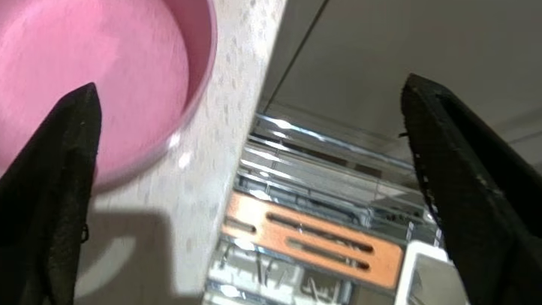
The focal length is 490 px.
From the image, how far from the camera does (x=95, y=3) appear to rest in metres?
0.223

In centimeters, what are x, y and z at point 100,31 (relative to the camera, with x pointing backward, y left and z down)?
(-22.3, 8.2, -5.8)

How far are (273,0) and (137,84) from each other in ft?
0.286

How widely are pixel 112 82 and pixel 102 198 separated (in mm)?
55

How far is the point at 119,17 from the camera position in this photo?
0.225m

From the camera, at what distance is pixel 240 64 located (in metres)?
0.246

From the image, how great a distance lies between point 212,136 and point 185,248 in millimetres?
54

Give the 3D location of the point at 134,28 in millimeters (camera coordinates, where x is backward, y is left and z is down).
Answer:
(-226, 66, -60)

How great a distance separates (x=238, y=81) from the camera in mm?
244

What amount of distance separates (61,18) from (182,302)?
0.144 meters

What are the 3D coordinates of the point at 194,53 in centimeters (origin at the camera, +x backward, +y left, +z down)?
(-21.8, 3.6, -4.5)

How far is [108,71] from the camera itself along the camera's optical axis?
22.2cm

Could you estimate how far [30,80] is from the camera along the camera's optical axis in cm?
21.6

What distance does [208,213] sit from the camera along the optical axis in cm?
22.7

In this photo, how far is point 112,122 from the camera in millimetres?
219

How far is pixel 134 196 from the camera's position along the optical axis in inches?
8.84
